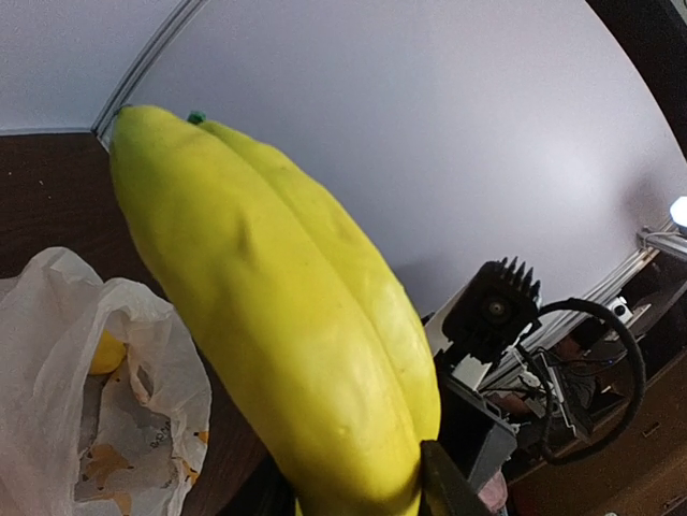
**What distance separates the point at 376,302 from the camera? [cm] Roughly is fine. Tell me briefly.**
Looking through the camera, the point at 376,302 is about 9 cm away.

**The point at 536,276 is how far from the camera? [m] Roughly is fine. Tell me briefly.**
The distance between the lens and the point at 536,276 is 0.67 m.

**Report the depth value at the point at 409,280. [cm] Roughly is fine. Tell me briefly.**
The camera sees the point at 409,280 at a depth of 70 cm.

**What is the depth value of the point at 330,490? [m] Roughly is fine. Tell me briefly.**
From the lens, the point at 330,490 is about 0.07 m away.

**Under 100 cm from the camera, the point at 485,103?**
Yes

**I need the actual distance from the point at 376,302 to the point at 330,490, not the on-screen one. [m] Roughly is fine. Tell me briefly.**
The estimated distance from the point at 330,490 to the point at 376,302 is 0.05 m.

